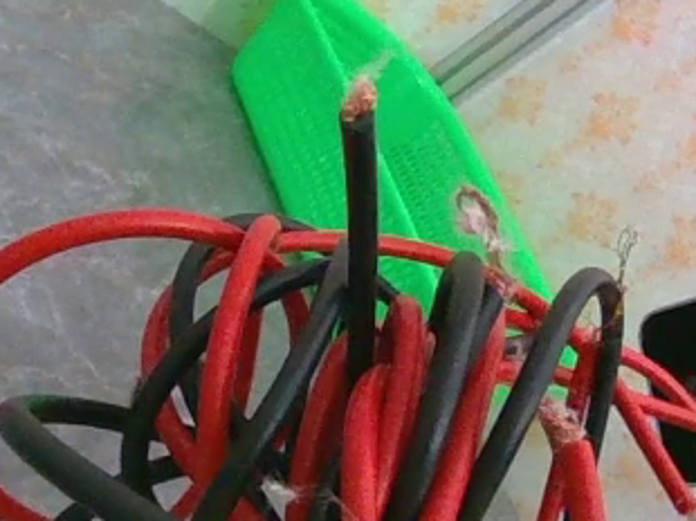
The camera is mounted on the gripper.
I'd like the distance from the camera to the spot at pixel x=279, y=66. Answer in centimetres.
Answer:
about 65.4 centimeters
Give an estimate of the distance between the spot at pixel x=620, y=200 and the spot at pixel x=477, y=353. Answer in centimetres.
Answer:
about 72.0 centimeters
Which of these two is further from the camera: the spot at pixel x=477, y=353, the spot at pixel x=259, y=23?
Answer:
the spot at pixel x=259, y=23
What's the depth to the spot at pixel x=245, y=178 (centimetres)?
Answer:
about 63.2 centimeters
